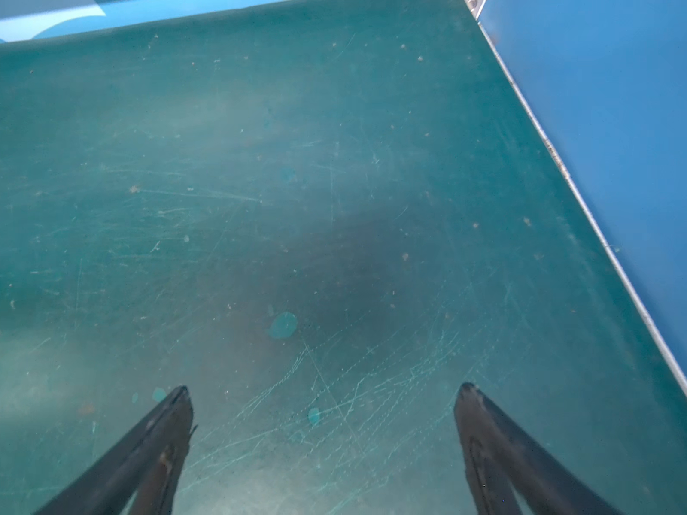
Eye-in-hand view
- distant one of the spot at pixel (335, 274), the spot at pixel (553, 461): spot at pixel (335, 274)
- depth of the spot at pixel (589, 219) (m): 0.244
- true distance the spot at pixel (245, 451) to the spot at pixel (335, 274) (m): 0.116
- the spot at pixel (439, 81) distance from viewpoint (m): 0.281
